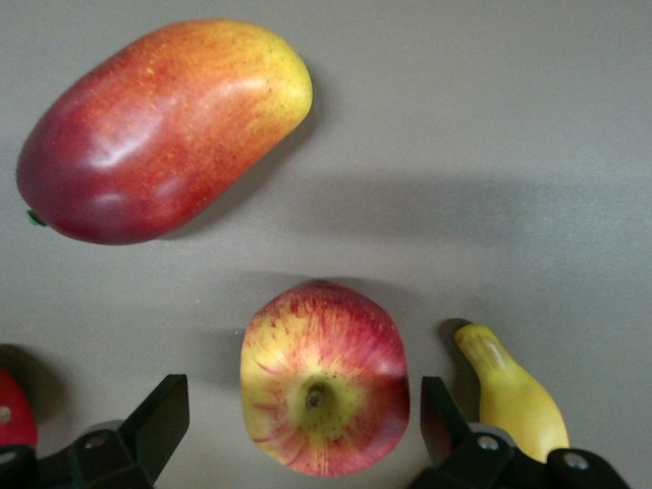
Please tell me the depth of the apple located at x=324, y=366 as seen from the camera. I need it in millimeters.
138 mm
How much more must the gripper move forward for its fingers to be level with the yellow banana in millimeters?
15 mm
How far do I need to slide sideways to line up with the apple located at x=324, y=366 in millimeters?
Right: 9 mm
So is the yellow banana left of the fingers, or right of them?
Right
